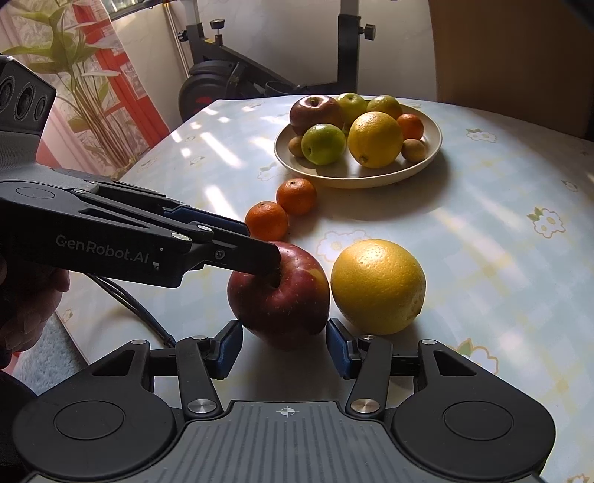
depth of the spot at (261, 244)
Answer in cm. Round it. 14 cm
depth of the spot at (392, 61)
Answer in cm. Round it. 80 cm
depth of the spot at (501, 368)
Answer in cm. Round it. 13 cm
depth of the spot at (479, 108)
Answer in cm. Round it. 34 cm
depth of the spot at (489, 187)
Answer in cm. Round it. 22 cm
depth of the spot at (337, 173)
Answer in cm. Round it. 28 cm
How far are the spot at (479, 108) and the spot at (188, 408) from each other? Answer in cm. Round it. 55 cm
